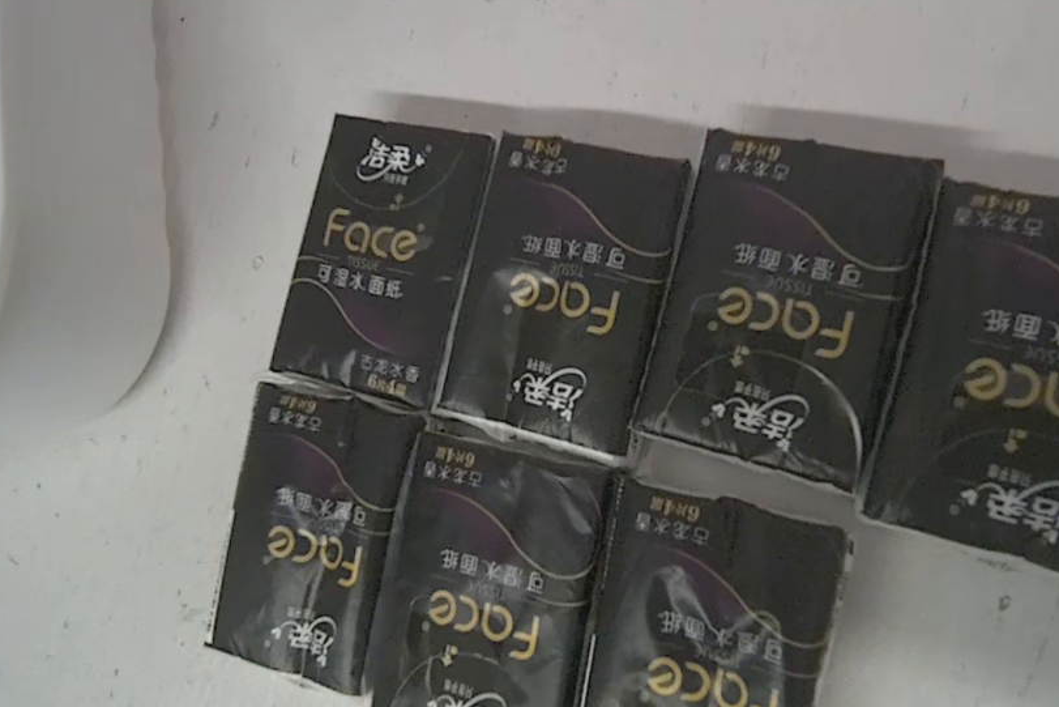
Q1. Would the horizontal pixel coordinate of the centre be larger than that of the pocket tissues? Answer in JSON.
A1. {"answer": "no"}

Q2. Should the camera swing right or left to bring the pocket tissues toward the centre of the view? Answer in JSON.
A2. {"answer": "right"}

